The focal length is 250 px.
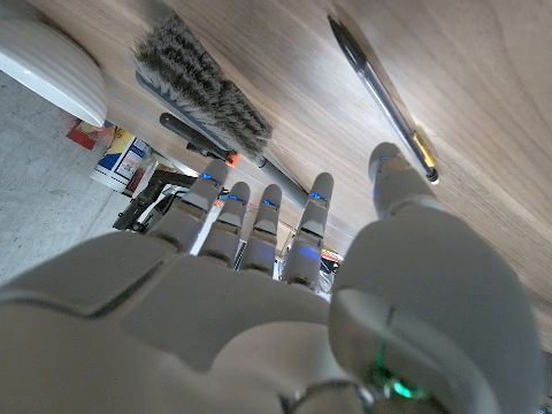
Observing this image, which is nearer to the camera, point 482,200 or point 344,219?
point 482,200

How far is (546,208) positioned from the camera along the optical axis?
0.171 meters

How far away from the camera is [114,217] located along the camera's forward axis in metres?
1.804

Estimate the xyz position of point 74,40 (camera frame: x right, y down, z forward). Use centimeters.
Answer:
(-24.6, -19.0, 35.0)

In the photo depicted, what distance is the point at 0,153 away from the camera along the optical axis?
0.799 metres

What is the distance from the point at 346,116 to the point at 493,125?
0.320 ft

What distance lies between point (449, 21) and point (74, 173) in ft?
4.491

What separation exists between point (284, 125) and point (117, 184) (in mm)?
900

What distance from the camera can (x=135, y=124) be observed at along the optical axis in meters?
0.587

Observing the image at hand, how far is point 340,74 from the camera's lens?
6.61 inches

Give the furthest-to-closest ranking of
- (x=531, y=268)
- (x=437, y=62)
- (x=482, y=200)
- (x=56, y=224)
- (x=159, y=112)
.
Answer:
(x=56, y=224)
(x=159, y=112)
(x=531, y=268)
(x=482, y=200)
(x=437, y=62)

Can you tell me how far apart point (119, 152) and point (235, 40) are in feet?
3.007

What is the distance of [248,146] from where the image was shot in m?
0.279

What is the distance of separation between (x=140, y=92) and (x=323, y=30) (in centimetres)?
33.6

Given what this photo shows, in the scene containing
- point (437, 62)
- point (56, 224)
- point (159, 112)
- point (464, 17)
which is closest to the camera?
point (464, 17)

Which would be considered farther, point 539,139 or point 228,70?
point 228,70

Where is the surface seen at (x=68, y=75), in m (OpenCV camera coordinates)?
(-0.236, -0.140, 0.326)

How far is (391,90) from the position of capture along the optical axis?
157mm

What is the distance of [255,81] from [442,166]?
6.61 inches

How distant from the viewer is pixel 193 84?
223 mm

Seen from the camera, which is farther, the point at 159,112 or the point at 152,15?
the point at 159,112

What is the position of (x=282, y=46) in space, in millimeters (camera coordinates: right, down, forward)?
(5, -100, 175)

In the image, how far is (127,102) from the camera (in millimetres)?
478
